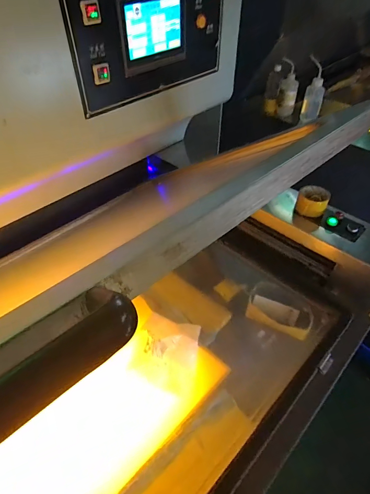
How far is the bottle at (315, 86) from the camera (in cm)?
123.5
